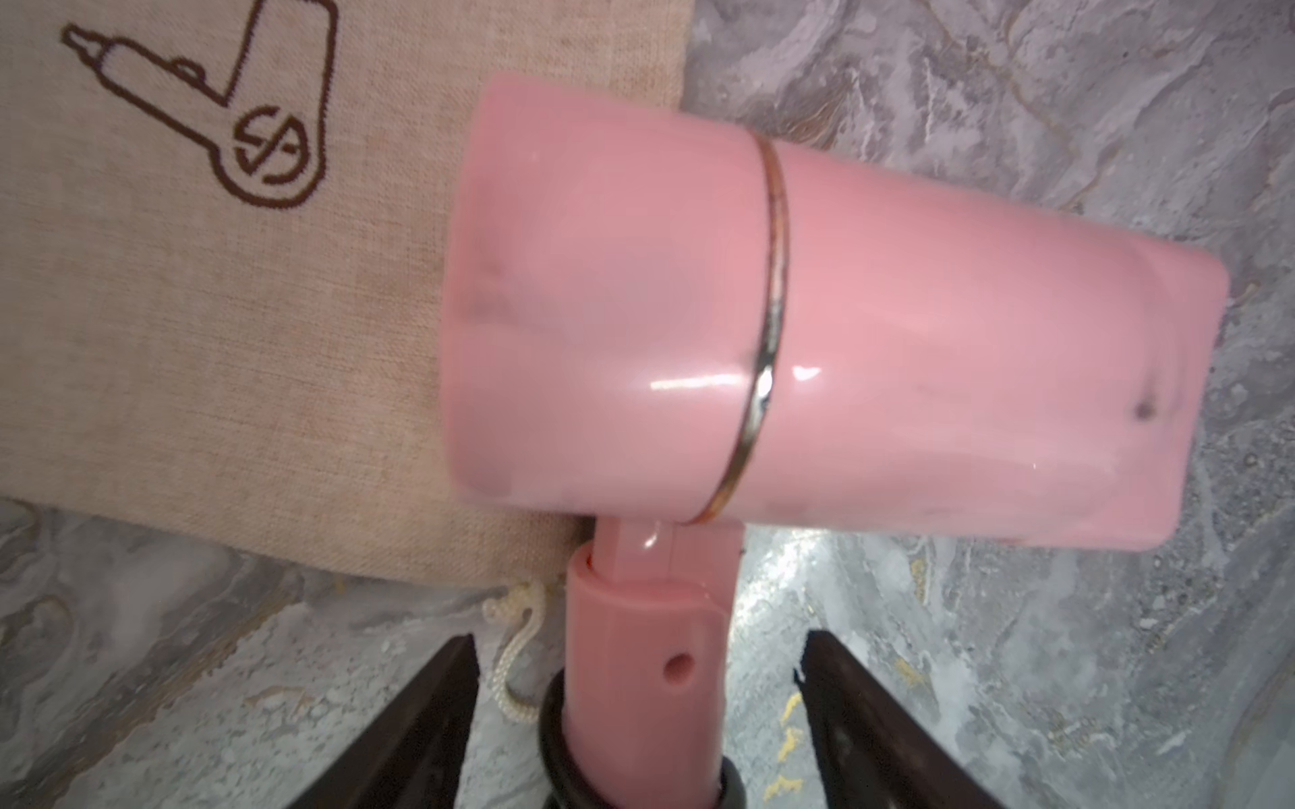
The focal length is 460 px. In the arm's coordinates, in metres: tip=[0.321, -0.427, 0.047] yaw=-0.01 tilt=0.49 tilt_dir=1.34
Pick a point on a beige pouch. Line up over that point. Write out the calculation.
Beige pouch: pixel (231, 144)
Going straight down, the gripper lands at: (643, 654)
Offset right in the picture ≈ -0.100 m
Offset up in the picture ≈ 0.110 m
Picture right, in the arm's axes = (cos(yaw), sin(yaw)) = (cos(-0.01), sin(-0.01)) = (1.000, -0.010)
Picture up, in the arm's axes = (-sin(yaw), cos(yaw)) = (0.010, 1.000)
Move = offset right × picture right + offset up × picture up = -0.100 × (1.000, -0.010) + 0.110 × (0.010, 1.000) = (-0.099, 0.111) m
Goal = tip + move = (0.321, -0.427) + (-0.099, 0.111) = (0.222, -0.316) m
Length of the move = √((-0.099)² + 0.111²) = 0.149 m
Lined up before moving (within 0.02 m)? 0.149 ≥ 0.02, so no
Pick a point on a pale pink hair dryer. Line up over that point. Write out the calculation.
Pale pink hair dryer: pixel (749, 330)
Going straight down, the gripper lands at: (643, 654)
Offset right in the picture ≈ 0.010 m
Offset up in the picture ≈ 0.059 m
Picture right, in the arm's axes = (cos(yaw), sin(yaw)) = (cos(-0.01), sin(-0.01)) = (1.000, -0.010)
Picture up, in the arm's axes = (-sin(yaw), cos(yaw)) = (0.010, 1.000)
Move = offset right × picture right + offset up × picture up = 0.010 × (1.000, -0.010) + 0.059 × (0.010, 1.000) = (0.011, 0.059) m
Goal = tip + move = (0.321, -0.427) + (0.011, 0.059) = (0.332, -0.368) m
Length of the move = √(0.011² + 0.059²) = 0.060 m
Lined up before moving (within 0.02 m)? 0.060 ≥ 0.02, so no
